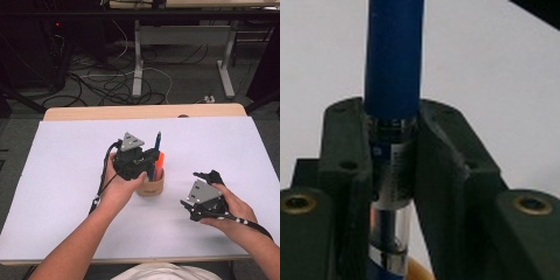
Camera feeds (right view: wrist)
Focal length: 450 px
Calculate the distance from the blue pen at <394, 62> to the point at <511, 140>.
A: 11.8 cm
B: 25.0 cm
B: 25.0 cm

Not the pixel distance, the real one: how far is the point at <476, 7> from the point at <346, 21>?
A: 4.4 cm
B: 8.1 cm
C: 2.4 cm
D: 14.8 cm
D: 14.8 cm

Would the point at <346, 21> be farther from the viewpoint than the blue pen at <394, 62>?
A: No
B: Yes
B: Yes

I want to know how far the point at <396, 95> is from the camera.
A: 9.9 cm
B: 3.6 cm
C: 16.4 cm
D: 6.0 cm
A: 9.9 cm

